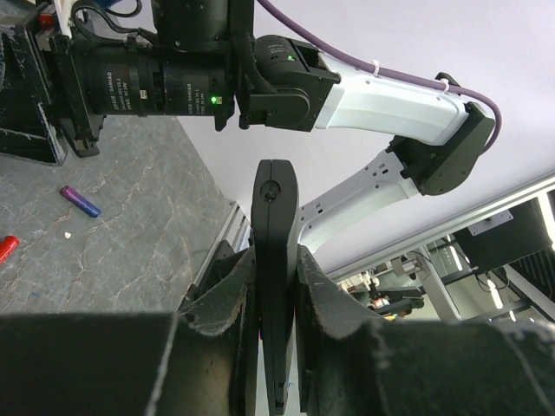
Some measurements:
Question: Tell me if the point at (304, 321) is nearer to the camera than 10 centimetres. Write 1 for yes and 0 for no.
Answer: 1

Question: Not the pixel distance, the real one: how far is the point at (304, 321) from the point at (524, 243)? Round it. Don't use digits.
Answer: One hundred six centimetres

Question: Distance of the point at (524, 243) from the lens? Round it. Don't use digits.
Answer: Ninety-one centimetres

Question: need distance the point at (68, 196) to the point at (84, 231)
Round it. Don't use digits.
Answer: Four centimetres

